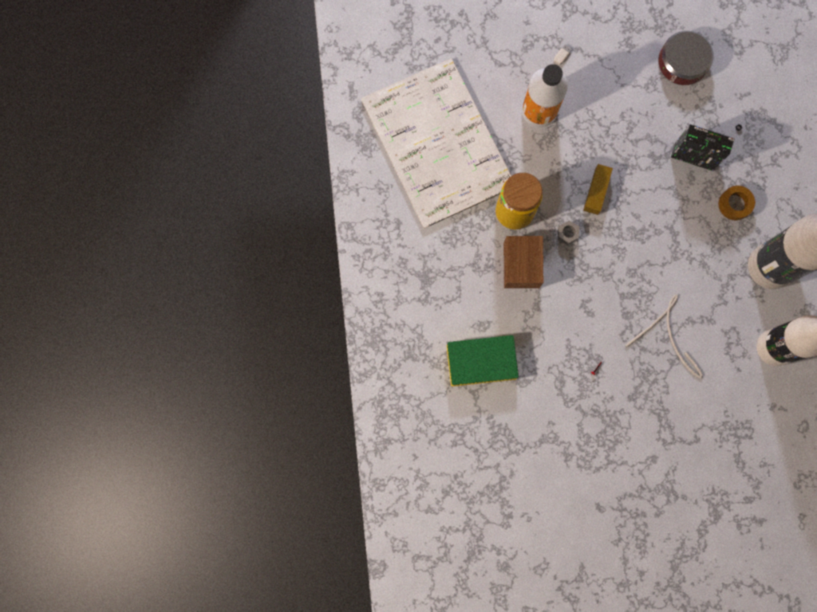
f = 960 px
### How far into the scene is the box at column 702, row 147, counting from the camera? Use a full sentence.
Along the camera's viewing axis, the box at column 702, row 147 is 1.50m out.

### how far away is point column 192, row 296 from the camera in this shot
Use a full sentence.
Relative to the camera, point column 192, row 296 sits at a depth of 2.25m.

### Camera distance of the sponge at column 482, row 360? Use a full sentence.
In this image, the depth of the sponge at column 482, row 360 is roughly 1.49m.

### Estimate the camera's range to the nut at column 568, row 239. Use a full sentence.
The distance from the camera to the nut at column 568, row 239 is 1.54m.

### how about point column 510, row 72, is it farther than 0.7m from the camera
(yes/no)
Yes

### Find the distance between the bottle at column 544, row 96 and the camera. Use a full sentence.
Seen from the camera, the bottle at column 544, row 96 lies at a depth of 1.48m.

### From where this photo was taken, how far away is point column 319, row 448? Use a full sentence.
The range from the camera to point column 319, row 448 is 2.19m.

